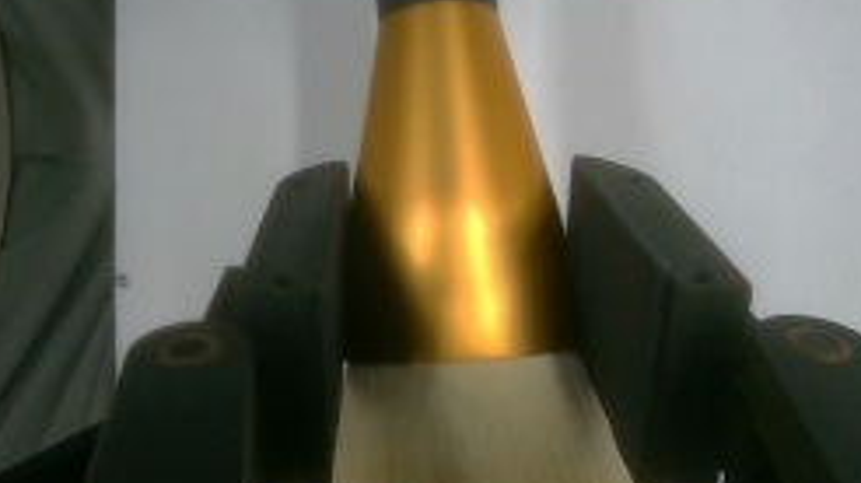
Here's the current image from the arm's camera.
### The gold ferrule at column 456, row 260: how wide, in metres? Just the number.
0.022

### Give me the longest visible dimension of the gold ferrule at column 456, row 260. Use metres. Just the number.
0.040

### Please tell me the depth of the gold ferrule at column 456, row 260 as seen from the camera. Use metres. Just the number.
0.081

